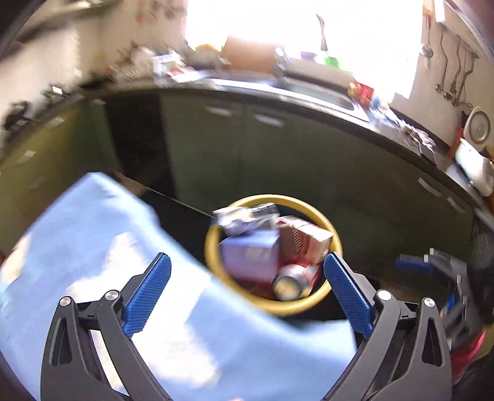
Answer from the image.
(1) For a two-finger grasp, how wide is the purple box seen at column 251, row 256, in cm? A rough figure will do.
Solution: 9 centimeters or so.
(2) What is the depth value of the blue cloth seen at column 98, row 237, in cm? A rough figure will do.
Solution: 23 centimeters from the camera.
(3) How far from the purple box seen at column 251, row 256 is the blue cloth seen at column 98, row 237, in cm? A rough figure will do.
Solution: approx 25 centimeters
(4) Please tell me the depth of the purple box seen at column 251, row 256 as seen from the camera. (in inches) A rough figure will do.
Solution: Depth: 11 inches.
